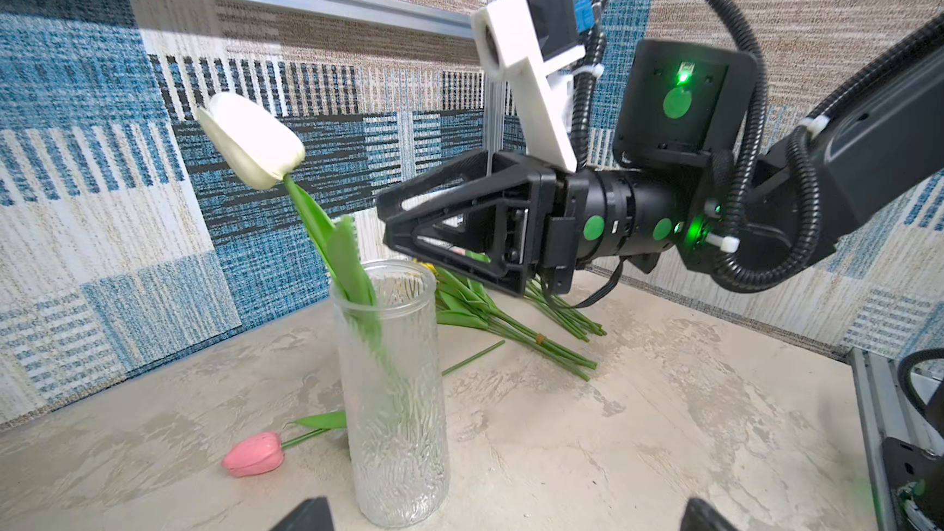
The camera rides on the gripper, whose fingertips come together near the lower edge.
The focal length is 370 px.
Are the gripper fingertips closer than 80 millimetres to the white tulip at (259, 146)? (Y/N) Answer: N
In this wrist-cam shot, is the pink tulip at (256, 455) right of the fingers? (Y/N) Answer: N
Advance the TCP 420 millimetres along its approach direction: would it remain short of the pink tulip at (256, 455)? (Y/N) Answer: N
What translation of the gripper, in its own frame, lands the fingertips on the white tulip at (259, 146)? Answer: 109 millimetres left, then 74 millimetres up, then 122 millimetres forward
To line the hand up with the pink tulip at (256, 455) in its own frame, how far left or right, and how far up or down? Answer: 220 millimetres left, then 172 millimetres down
